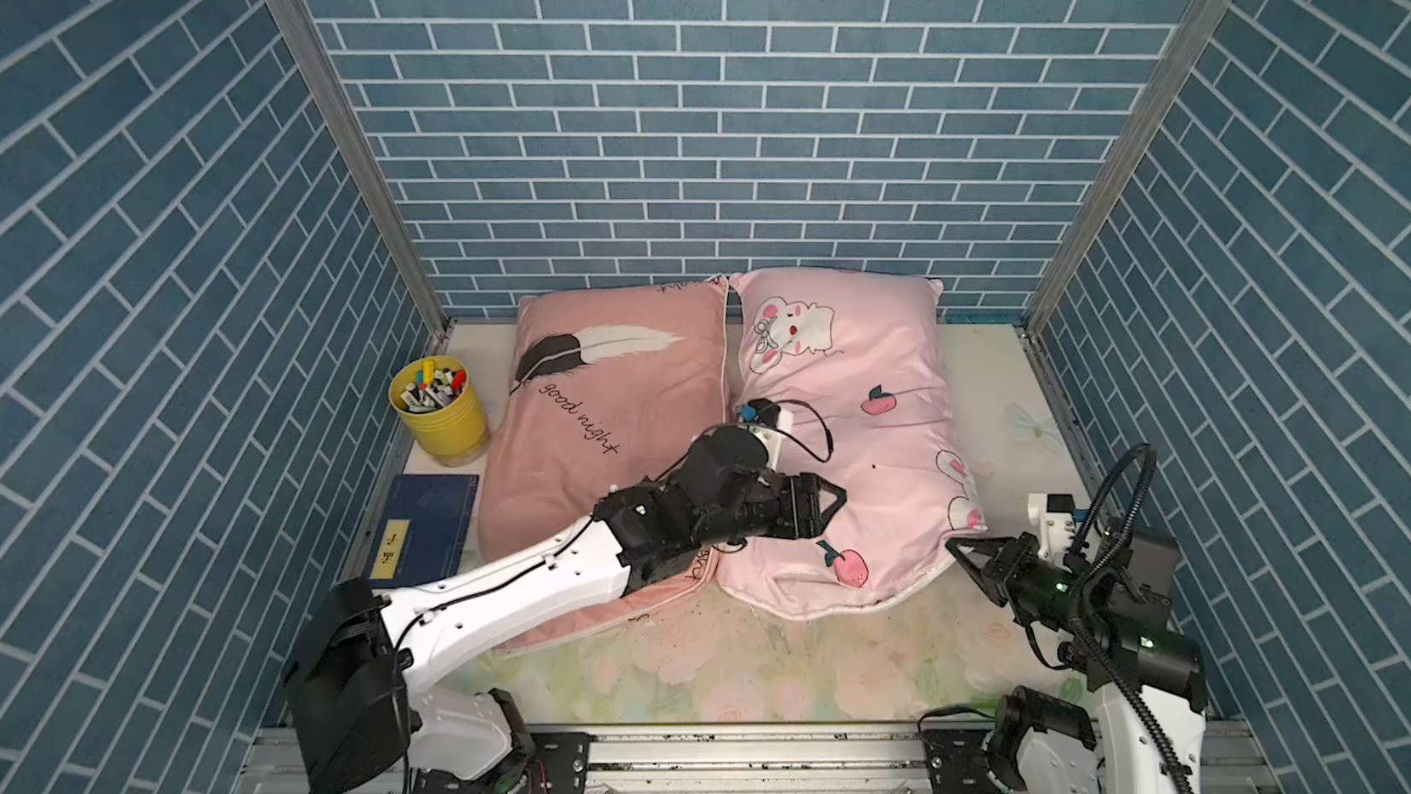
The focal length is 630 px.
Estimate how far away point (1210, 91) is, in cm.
83.6
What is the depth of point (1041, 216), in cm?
109.4
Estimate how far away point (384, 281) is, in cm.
108.6
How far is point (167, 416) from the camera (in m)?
0.641
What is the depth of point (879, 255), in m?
1.149
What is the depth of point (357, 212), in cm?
100.4
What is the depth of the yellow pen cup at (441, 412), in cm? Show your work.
Actual span ~ 19.2 cm
Edge pixels: (414, 358), (468, 466)
Span in the image = sqrt((468 - 414)**2 + (466 - 358)**2) = 121 px
Depth = focal length * actual span / span in the image = 630 * 19.2 / 121 = 100.0 cm
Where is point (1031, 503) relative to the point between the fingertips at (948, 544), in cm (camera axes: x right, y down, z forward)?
8.6, -5.5, -2.9
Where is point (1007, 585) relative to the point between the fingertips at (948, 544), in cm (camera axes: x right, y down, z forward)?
2.1, 1.4, -10.6
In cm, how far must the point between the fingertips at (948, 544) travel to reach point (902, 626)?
17.3
